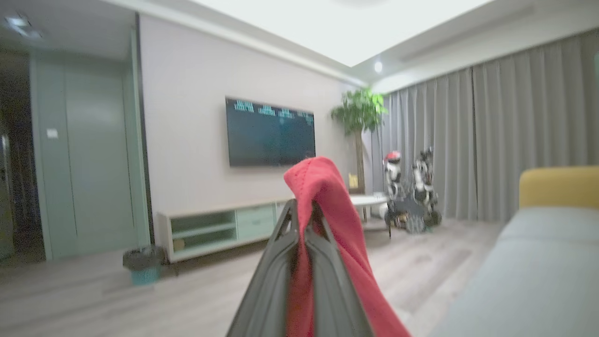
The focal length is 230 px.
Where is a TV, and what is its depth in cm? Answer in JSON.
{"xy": [269, 129], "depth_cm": 268.5}
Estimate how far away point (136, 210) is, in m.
2.840
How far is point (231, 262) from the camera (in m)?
2.073
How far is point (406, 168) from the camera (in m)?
3.678
